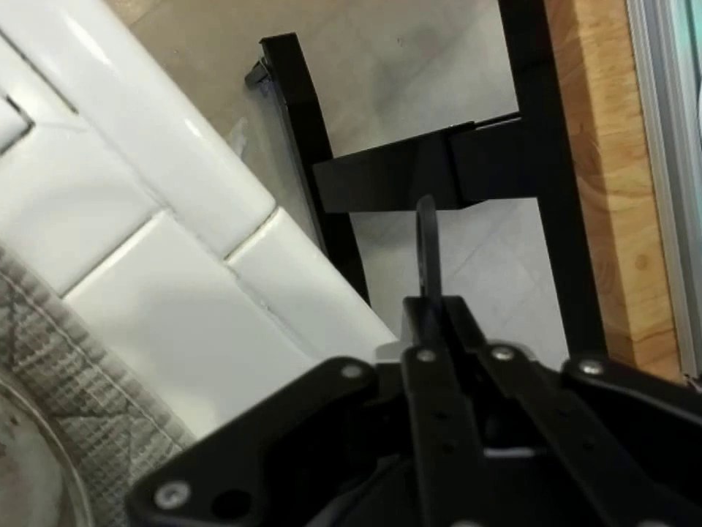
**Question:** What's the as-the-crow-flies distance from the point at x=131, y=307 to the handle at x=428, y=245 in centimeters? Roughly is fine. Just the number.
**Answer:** 14

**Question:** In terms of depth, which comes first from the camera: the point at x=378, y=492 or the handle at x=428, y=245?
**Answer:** point at x=378, y=492

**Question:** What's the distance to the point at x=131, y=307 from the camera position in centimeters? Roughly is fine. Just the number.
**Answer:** 24

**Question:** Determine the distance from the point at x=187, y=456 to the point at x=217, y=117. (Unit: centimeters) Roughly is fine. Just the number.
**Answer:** 116

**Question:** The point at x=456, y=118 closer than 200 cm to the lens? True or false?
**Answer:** true

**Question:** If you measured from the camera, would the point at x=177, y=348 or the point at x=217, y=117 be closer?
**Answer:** point at x=177, y=348

